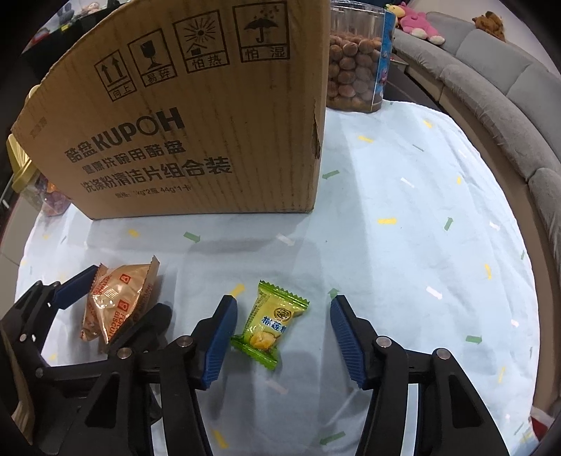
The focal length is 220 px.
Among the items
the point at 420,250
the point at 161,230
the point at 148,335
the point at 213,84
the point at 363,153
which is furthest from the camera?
the point at 363,153

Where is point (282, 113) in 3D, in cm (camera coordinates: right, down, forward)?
(-0.1, -5.2, 7.7)

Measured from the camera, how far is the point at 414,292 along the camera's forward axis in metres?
0.12

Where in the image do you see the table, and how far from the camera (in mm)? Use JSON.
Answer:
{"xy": [403, 245], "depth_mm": 136}

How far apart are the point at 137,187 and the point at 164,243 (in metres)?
0.05

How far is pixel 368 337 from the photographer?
3.12 inches

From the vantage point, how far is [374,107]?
0.21m

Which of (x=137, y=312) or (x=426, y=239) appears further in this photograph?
(x=426, y=239)

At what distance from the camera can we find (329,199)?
15.6 cm

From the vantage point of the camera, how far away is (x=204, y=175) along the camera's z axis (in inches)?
4.50

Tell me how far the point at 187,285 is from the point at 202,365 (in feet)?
0.25

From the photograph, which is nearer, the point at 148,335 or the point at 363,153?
the point at 148,335

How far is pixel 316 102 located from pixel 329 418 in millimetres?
158

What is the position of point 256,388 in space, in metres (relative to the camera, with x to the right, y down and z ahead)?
(-0.016, 0.084, 0.102)

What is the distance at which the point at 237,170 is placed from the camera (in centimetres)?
11.1

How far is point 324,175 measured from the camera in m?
0.17

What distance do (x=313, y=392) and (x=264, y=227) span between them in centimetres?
11.0

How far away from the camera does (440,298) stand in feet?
0.38

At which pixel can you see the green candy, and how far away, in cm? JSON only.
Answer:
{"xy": [268, 324], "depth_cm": 10.6}
